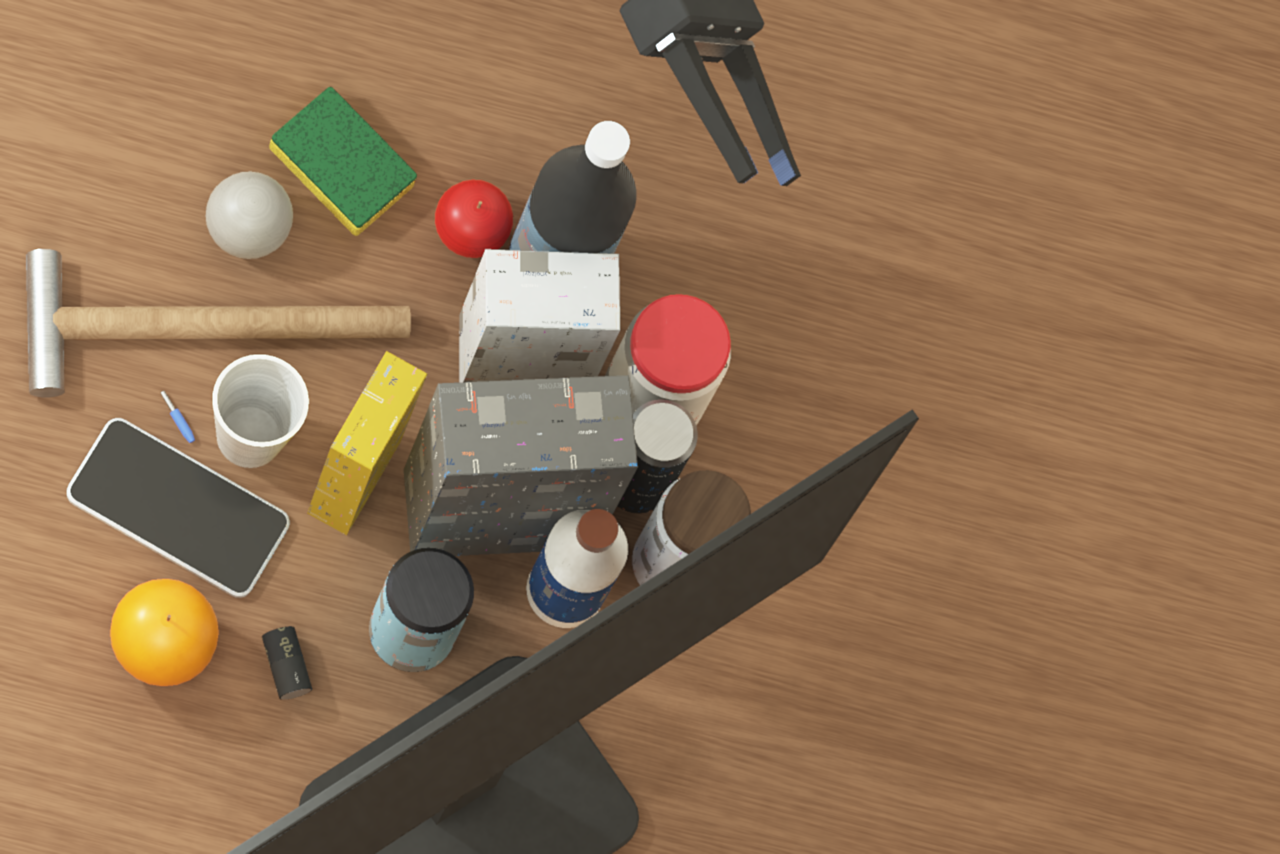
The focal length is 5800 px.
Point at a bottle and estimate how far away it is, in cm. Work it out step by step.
Pixel: (577, 567)
Edges: (543, 548), (611, 586)
Apparent size = sqrt((611 - 543)^2 + (586 - 548)^2) = 78 px
True size ≈ 5.8 cm
Depth = focal length * true size / apparent size = 5800 * 5.8 / 78 = 431.3 cm
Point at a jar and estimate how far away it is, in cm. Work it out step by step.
Pixel: (674, 353)
Edges: (651, 400), (702, 300)
Apparent size = sqrt((702 - 651)^2 + (400 - 300)^2) = 112 px
True size ≈ 8.4 cm
Depth = focal length * true size / apparent size = 5800 * 8.4 / 112 = 435.0 cm
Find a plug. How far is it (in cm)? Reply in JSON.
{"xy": [178, 419], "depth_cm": 442.1}
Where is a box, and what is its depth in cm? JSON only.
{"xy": [516, 461], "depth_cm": 422.5}
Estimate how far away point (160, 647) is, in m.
4.303
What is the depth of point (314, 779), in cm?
435.5
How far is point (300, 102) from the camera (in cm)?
451.9
